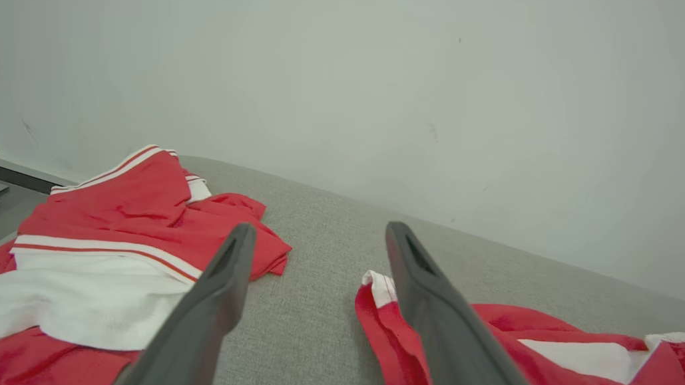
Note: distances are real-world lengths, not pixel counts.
the spot at (425,197) to the spot at (668,129) dist:
47 centimeters
the spot at (668,129) depth value:
65 centimeters
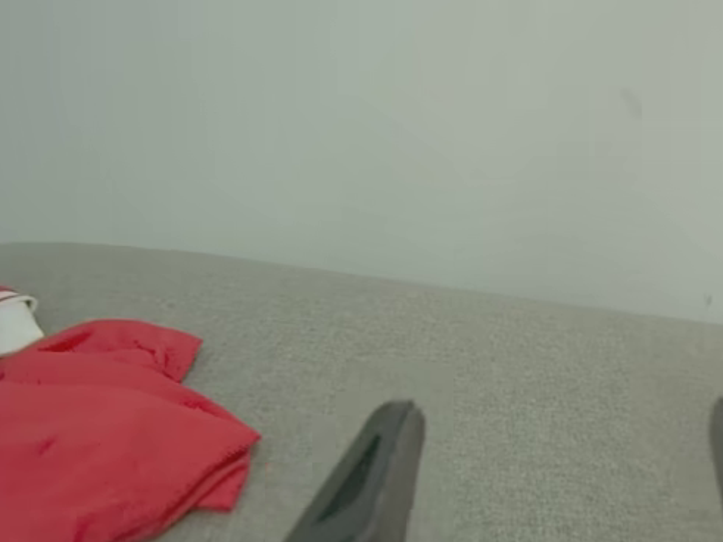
the spot at (542,145) to the spot at (143,181) dist:
34 centimeters
the spot at (485,155) depth value:
63 centimeters
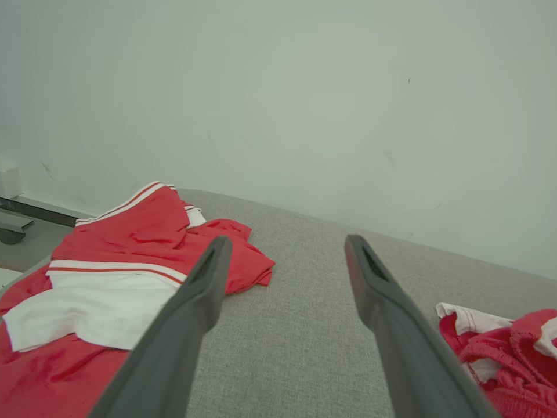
the spot at (194,32) to the spot at (342,38) dist:
30 centimeters
the spot at (118,74) depth value:
63 centimeters
